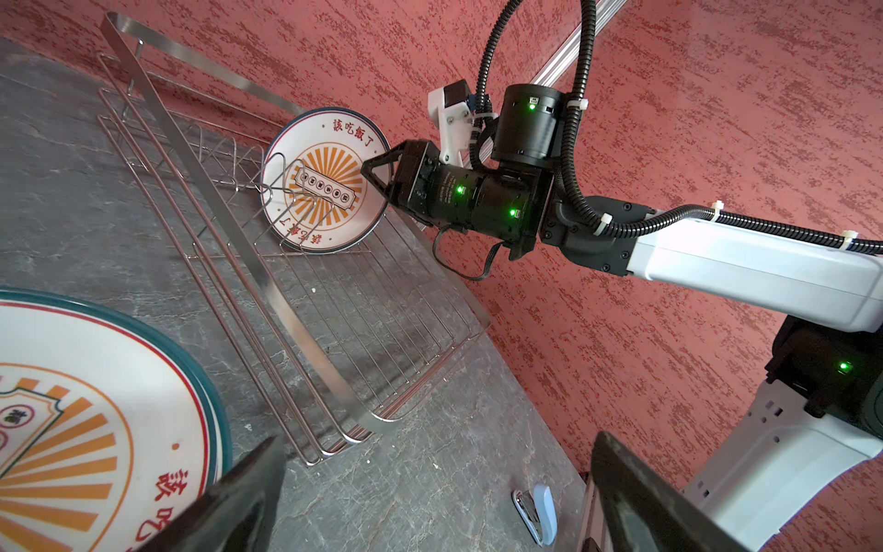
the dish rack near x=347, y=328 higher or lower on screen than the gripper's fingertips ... Higher
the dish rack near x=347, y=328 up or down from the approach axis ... Down
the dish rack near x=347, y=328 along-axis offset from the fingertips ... 26.6 cm
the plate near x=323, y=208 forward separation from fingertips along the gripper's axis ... 33.1 cm
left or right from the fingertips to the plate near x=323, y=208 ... Left
